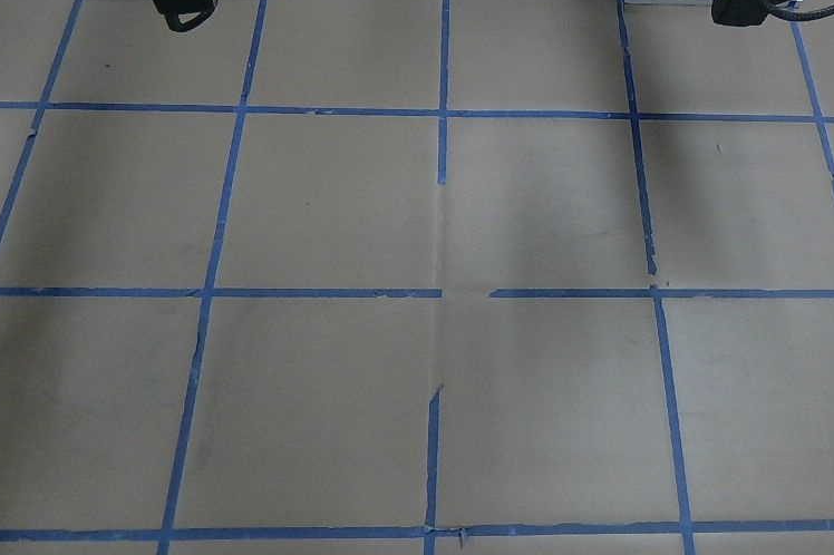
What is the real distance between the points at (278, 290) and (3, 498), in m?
0.308
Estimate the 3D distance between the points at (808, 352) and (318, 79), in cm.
66.2
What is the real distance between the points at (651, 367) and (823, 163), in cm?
34.7
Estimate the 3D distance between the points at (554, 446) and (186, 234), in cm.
46.4
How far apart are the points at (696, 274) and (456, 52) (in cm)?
41.4
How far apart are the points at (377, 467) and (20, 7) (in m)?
0.770
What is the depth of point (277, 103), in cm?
96.4
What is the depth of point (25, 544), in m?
0.714
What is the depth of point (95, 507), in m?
0.727
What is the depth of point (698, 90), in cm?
100.6
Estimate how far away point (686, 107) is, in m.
0.990
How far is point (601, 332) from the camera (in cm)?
83.7
